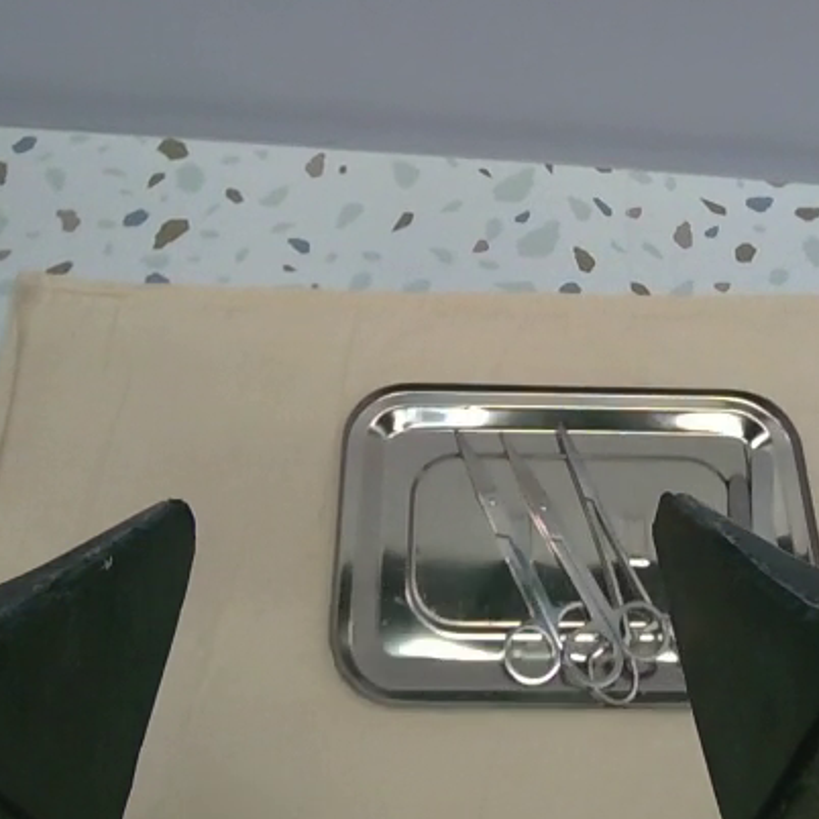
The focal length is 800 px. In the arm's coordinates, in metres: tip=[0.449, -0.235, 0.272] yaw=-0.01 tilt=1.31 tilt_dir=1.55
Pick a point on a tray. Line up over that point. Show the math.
Tray: at (426, 608)
Where the gripper would land: (431, 675)
Gap right in the picture ~ -0.003 m
Gap up in the picture ~ 0.031 m
Picture right, in the arm's axes = (cos(yaw), sin(yaw)) = (cos(-0.01), sin(-0.01)) = (1.000, -0.010)
Picture up, in the arm's axes = (-sin(yaw), cos(yaw)) = (0.010, 1.000)
Move = gap right * picture right + gap up * picture up = -0.003 * (1.000, -0.010) + 0.031 * (0.010, 1.000) = (-0.003, 0.031) m
Target = tip + move = (0.449, -0.235) + (-0.003, 0.031) = (0.446, -0.204) m
Distance to move = sqrt((-0.003)**2 + 0.031**2) = 0.031 m
Lined up before the move (within 0.02 m)? 0.031 >= 0.02, so no
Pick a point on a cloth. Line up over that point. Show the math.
Cloth: at (208, 398)
Where the gripper would land: (431, 675)
Gap right in the picture ~ -0.124 m
Gap up in the picture ~ 0.144 m
Picture right, in the arm's axes = (cos(yaw), sin(yaw)) = (cos(-0.01), sin(-0.01)) = (1.000, -0.010)
Picture up, in the arm's axes = (-sin(yaw), cos(yaw)) = (0.010, 1.000)
Move = gap right * picture right + gap up * picture up = -0.124 * (1.000, -0.010) + 0.144 * (0.010, 1.000) = (-0.123, 0.145) m
Target = tip + move = (0.449, -0.235) + (-0.123, 0.145) = (0.326, -0.090) m
Distance to move = sqrt((-0.123)**2 + 0.145**2) = 0.190 m
Lined up before the move (within 0.02 m)? 0.190 >= 0.02, so no
